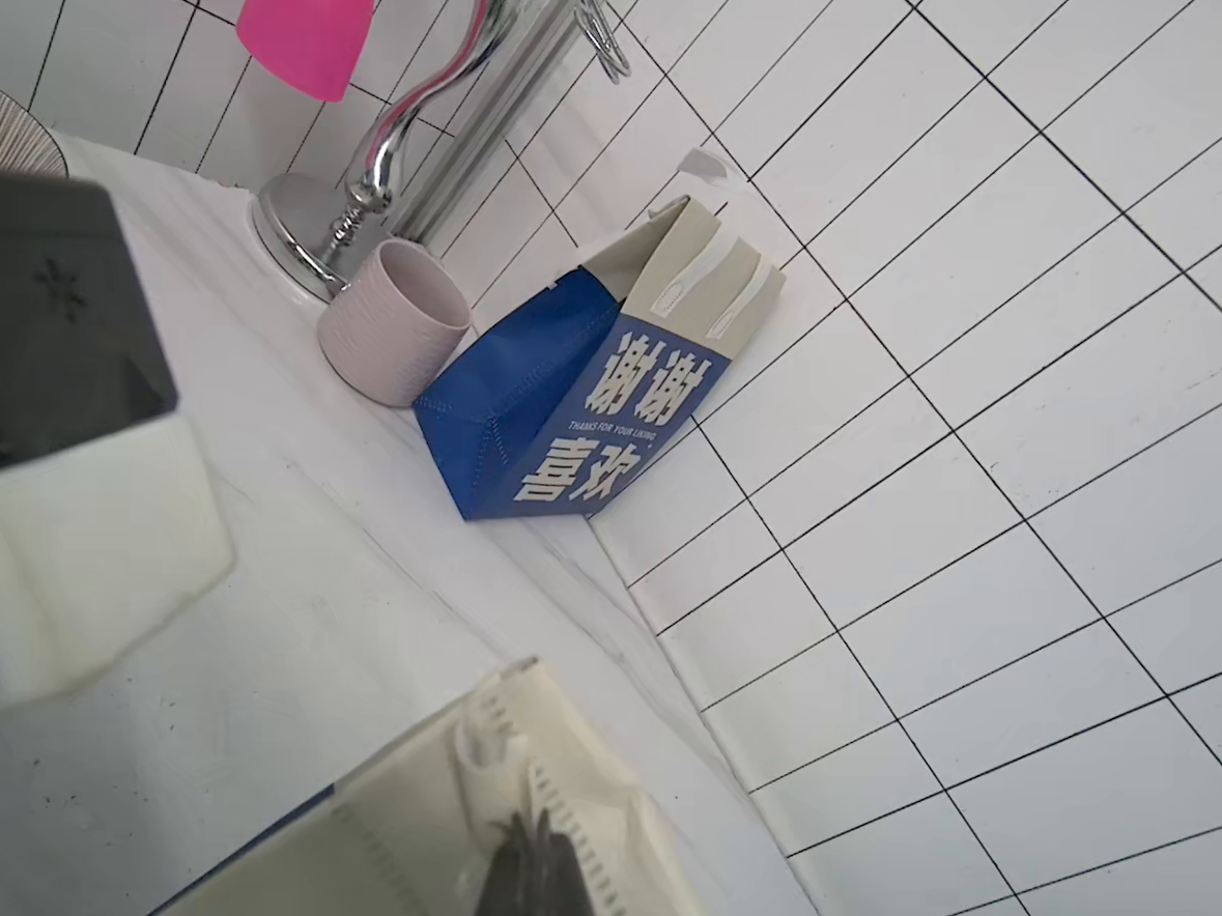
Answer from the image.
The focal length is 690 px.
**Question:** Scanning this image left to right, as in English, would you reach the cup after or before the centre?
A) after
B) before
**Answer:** B

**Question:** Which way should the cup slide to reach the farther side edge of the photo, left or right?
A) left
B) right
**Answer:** B

